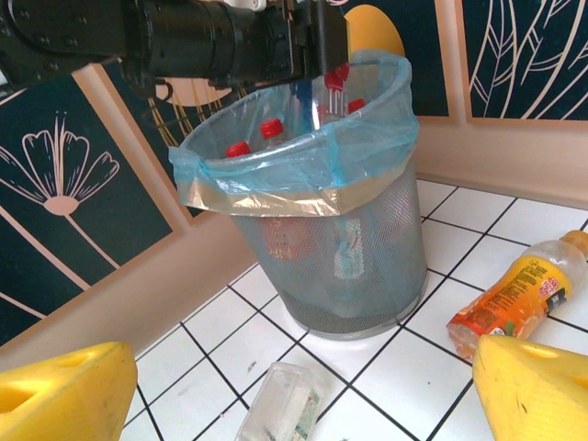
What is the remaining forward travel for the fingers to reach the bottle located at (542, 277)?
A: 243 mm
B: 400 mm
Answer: A
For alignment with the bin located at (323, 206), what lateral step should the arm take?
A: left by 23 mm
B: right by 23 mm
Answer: B
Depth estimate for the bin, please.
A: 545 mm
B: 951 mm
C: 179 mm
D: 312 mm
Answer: D
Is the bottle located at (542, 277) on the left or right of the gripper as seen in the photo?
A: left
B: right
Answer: B
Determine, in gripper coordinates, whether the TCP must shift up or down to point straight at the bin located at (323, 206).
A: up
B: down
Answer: B
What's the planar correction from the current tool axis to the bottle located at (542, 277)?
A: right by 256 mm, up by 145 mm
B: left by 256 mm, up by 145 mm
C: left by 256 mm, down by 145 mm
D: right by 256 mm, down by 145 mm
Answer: D
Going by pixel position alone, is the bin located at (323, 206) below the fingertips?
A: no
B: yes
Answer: A
